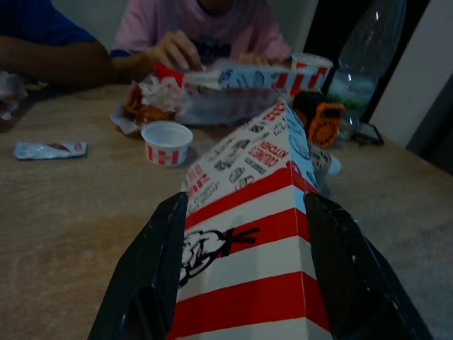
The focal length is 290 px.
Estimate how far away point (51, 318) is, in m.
0.21
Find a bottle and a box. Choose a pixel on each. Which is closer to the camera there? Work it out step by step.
Bottle: at (369, 51), depth ≈ 49.8 cm
Box: at (249, 286), depth ≈ 11.8 cm
Depths: 11.8 < 49.8
Closer to the camera: box
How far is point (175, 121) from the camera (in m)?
0.49
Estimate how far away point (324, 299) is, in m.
0.08
